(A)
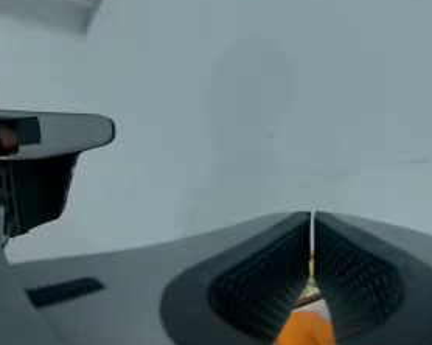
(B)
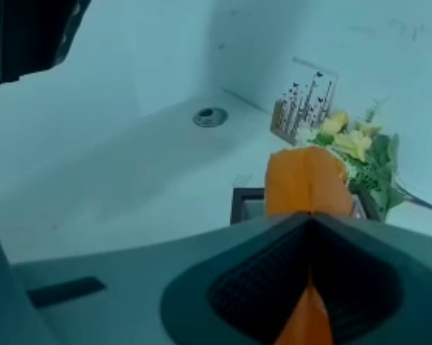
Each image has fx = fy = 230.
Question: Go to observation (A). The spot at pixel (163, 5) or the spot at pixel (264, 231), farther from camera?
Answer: the spot at pixel (163, 5)

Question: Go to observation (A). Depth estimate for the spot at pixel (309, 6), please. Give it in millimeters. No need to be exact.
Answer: 351 millimetres

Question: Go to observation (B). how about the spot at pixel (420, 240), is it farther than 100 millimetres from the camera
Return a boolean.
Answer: false

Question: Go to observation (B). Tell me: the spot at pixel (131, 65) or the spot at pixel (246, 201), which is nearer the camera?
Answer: the spot at pixel (246, 201)

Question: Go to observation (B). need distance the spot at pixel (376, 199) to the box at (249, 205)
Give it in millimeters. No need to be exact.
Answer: 158 millimetres

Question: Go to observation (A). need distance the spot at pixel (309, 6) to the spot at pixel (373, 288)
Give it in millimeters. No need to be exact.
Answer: 472 millimetres

